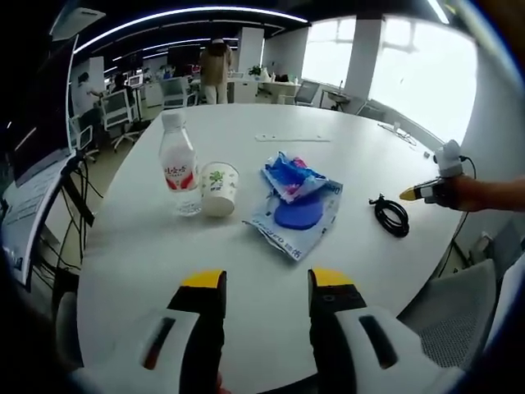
Q1. What's the camera's distance to the paper cup at (219, 180), in m? Roughly is fine. Return JSON.
A1. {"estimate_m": 0.27}

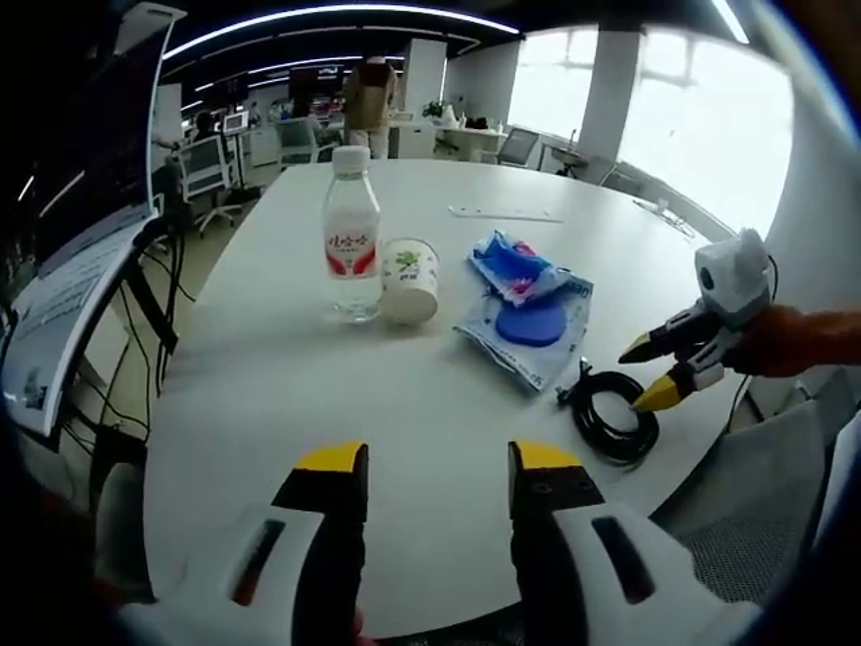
Q2. What's the camera's distance to the paper cup at (410, 261), in m? Roughly is fine. Return JSON.
A2. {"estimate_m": 0.29}

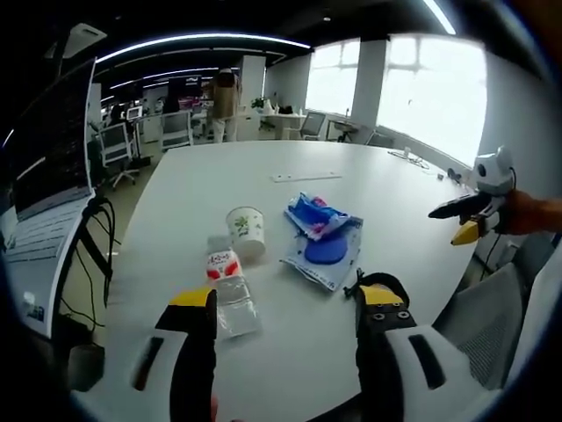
Q3. What's the camera's distance to the paper cup at (244, 220), in m? Roughly is fine. Return JSON.
A3. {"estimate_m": 0.31}

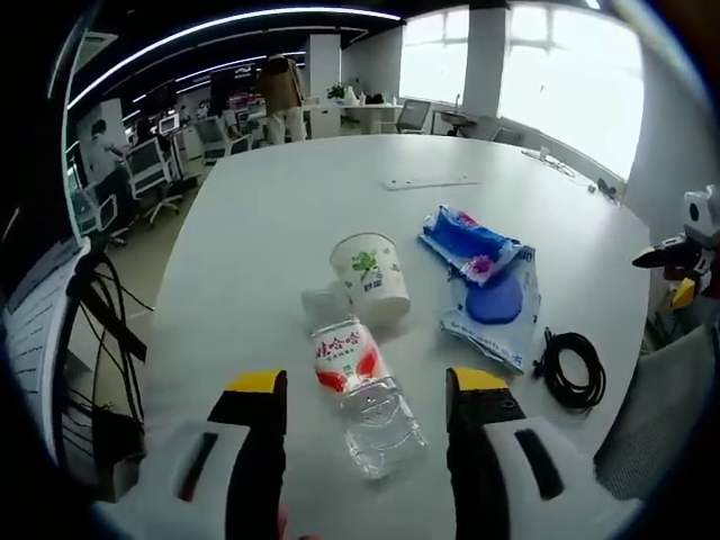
Q4. What's the camera's distance to the paper cup at (363, 259), in m? Roughly is fine. Return JSON.
A4. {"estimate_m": 0.22}

